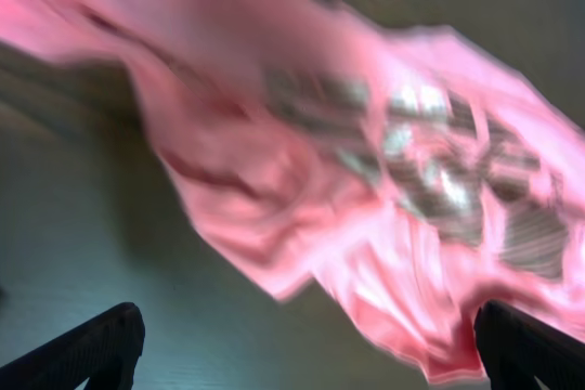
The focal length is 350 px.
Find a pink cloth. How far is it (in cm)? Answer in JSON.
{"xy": [319, 172], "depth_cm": 21.3}
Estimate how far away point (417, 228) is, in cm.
24.1
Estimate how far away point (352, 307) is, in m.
0.22
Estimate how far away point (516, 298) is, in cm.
27.9
